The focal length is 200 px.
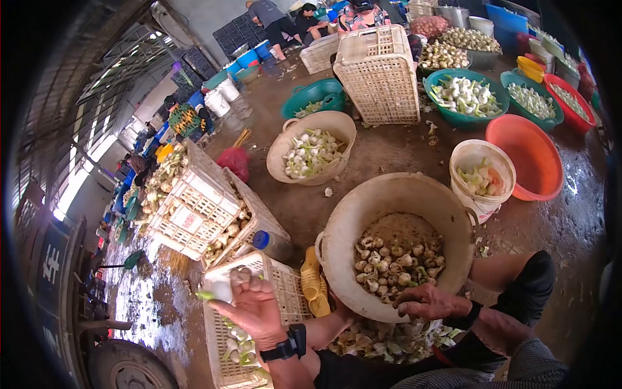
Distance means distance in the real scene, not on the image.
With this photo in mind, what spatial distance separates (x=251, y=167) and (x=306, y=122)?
567 mm

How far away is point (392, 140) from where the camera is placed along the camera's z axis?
1037 mm

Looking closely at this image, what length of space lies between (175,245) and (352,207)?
74.7cm

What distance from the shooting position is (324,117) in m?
1.161

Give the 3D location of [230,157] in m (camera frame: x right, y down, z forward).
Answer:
(-0.554, -0.282, 1.170)

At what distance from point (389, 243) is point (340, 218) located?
0.230 m

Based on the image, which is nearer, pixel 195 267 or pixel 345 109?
pixel 195 267

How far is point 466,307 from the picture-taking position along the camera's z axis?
0.247 meters

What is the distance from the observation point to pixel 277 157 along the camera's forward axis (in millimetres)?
1188

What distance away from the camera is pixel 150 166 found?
418.6 centimetres

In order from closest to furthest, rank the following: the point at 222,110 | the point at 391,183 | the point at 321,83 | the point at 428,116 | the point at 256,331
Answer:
1. the point at 256,331
2. the point at 391,183
3. the point at 428,116
4. the point at 321,83
5. the point at 222,110

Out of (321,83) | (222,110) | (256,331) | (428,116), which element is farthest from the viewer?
(222,110)

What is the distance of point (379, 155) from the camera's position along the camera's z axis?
3.334 feet

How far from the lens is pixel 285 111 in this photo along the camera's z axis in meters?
1.519

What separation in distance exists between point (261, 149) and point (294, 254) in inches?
43.88

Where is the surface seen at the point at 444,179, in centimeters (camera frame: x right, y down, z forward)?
(59.6, -9.9, 78.6)

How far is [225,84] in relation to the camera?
2812mm

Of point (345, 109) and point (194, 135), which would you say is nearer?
point (345, 109)

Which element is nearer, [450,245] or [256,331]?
[256,331]

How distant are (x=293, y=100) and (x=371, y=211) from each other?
1214mm

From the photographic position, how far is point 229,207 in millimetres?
730

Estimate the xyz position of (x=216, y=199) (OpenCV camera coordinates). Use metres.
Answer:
(-0.375, -0.008, 0.675)

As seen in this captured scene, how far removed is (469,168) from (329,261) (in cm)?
69.9
